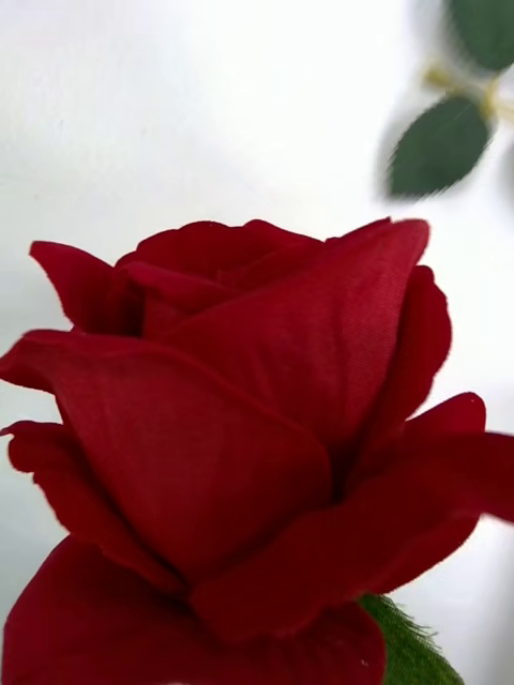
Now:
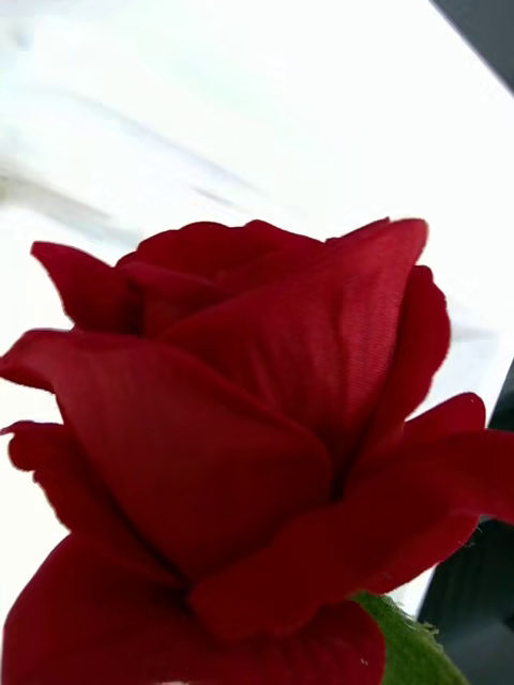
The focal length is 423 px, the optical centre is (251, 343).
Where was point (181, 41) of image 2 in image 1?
out of view
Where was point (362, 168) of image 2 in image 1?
out of view
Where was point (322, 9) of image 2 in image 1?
out of view
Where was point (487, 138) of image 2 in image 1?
out of view
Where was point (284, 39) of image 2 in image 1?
out of view
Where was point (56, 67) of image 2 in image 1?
out of view
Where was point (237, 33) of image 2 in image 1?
out of view
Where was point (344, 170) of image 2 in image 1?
out of view
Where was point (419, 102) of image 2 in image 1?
out of view
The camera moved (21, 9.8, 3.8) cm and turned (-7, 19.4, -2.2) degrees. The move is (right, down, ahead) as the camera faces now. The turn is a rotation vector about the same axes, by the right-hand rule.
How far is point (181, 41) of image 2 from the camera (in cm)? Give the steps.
Same point in image 1: out of view, so can't triangulate
Depth: about 22.0 cm
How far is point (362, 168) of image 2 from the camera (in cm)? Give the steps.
Same point in image 1: out of view, so can't triangulate
Depth: about 29.0 cm
